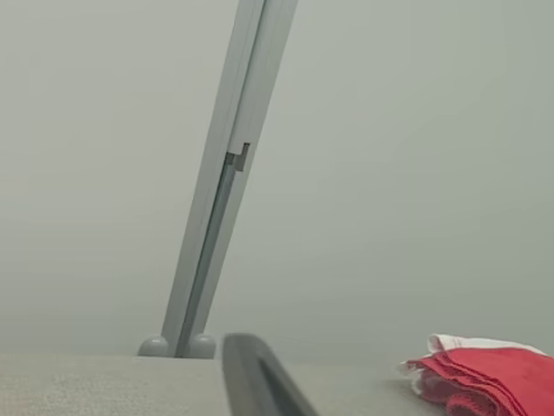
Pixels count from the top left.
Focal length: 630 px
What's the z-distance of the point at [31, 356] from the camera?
In this image, the depth of the point at [31, 356] is roughly 0.438 m.

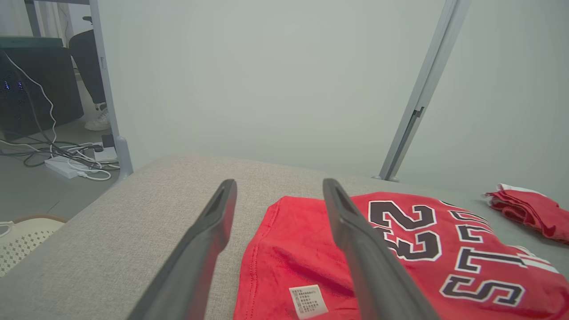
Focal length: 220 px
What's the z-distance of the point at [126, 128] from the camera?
In this image, the depth of the point at [126, 128] is roughly 0.768 m.

